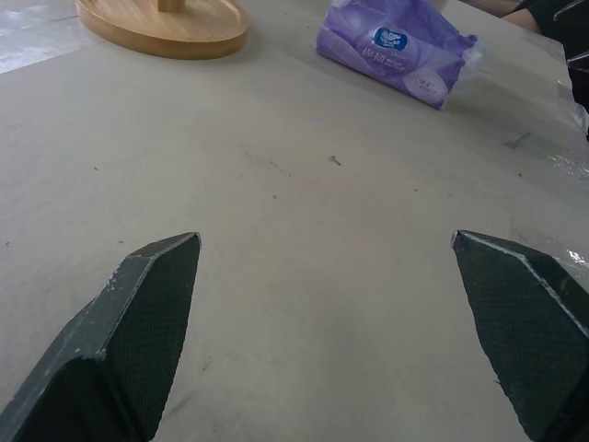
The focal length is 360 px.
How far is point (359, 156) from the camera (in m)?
0.219
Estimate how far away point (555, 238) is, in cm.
21.2
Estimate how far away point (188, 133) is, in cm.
19.4
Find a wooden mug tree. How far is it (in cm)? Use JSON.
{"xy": [190, 29], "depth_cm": 25.1}
